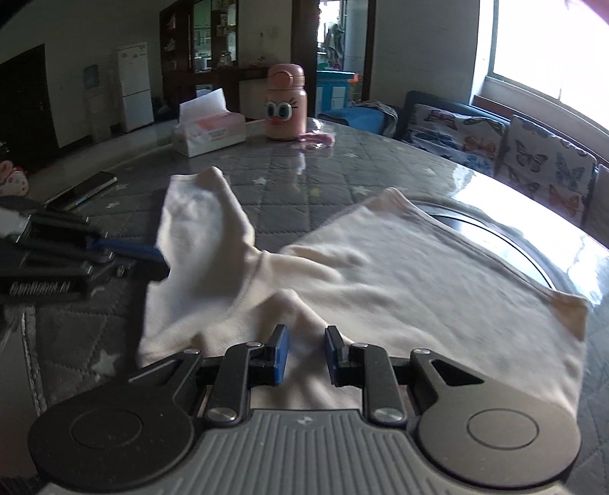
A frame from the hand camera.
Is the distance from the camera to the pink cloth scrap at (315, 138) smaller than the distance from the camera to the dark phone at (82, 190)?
no
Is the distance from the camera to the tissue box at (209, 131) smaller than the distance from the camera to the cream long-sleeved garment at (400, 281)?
no
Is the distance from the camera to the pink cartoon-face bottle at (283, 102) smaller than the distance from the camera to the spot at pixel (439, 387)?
no
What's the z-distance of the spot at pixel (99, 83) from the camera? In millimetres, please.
about 2814 mm
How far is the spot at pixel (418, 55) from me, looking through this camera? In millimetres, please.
about 1470 mm
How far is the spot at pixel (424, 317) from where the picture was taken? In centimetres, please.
about 20.1 cm
